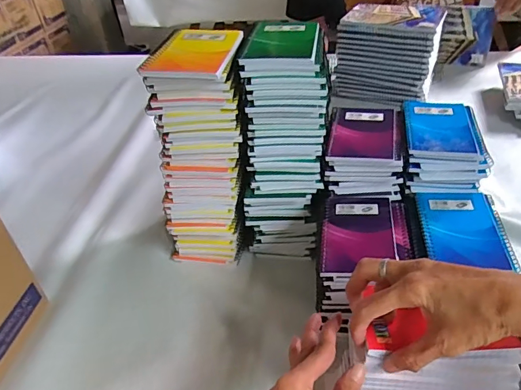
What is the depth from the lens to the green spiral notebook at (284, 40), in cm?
49.2
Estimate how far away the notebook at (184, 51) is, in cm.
46.5
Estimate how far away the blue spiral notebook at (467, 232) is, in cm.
48.6
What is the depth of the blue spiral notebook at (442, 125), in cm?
54.8
